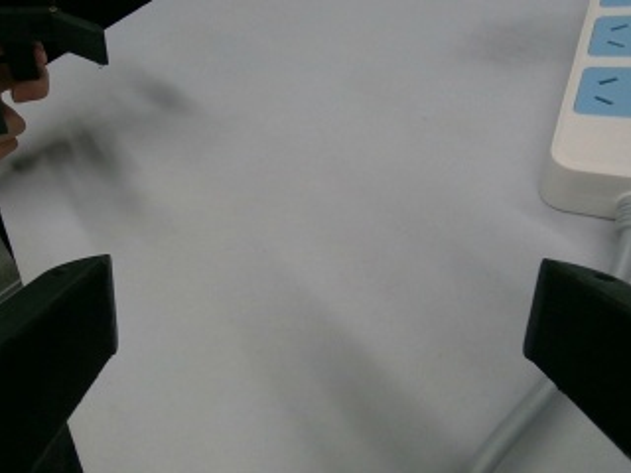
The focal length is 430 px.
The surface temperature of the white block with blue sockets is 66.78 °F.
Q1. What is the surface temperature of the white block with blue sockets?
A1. 66.78 °F

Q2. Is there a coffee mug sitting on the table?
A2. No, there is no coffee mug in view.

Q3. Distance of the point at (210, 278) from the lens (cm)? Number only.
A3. 23.1

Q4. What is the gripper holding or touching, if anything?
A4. It doesn't appear to be holding anything between its jaws.

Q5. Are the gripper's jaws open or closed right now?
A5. They are open.

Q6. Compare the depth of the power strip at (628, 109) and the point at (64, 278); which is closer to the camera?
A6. point at (64, 278)

